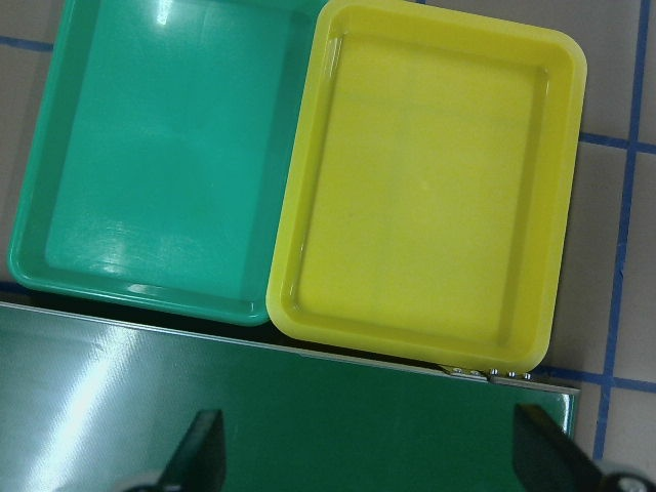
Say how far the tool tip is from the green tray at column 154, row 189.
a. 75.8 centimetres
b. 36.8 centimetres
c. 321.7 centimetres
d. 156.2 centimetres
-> b
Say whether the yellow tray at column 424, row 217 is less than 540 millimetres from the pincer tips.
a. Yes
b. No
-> a
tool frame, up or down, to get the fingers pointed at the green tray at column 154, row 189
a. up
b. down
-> a
